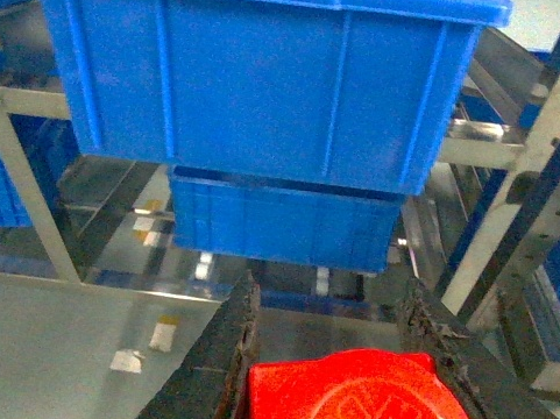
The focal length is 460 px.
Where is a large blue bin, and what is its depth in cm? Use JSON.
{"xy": [256, 56], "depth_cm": 34.5}
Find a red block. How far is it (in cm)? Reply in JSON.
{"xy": [353, 405], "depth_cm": 6.5}
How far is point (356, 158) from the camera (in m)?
0.393
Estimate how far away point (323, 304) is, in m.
0.836
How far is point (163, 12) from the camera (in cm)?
33.0
